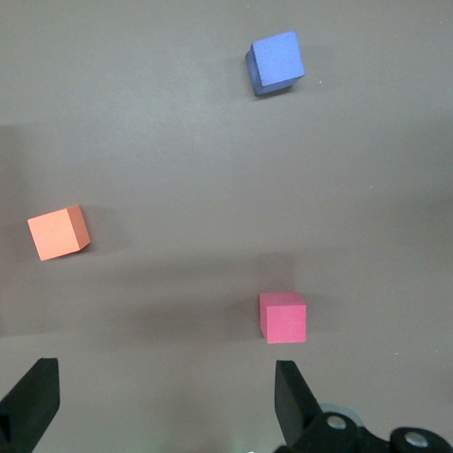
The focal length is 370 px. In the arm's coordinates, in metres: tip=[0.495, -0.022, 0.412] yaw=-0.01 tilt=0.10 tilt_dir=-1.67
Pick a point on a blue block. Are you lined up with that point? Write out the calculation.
Blue block: pixel (274, 59)
Spot straight below the gripper: (187, 220)
Error right in the image ~ 0.122 m
Error up in the image ~ 0.221 m
Image right, in the arm's axes = (cos(yaw), sin(yaw)) = (cos(-0.01), sin(-0.01)) = (1.000, -0.010)
Image up, in the arm's axes = (-sin(yaw), cos(yaw)) = (0.010, 1.000)
Move = error right * image right + error up * image up = 0.122 * (1.000, -0.010) + 0.221 * (0.010, 1.000) = (0.124, 0.220) m
Target = tip + move = (0.495, -0.022) + (0.124, 0.220) = (0.619, 0.198) m
Distance to move = sqrt(0.124**2 + 0.220**2) = 0.253 m
Lined up (within 0.02 m)? 0.253 >= 0.02, so no
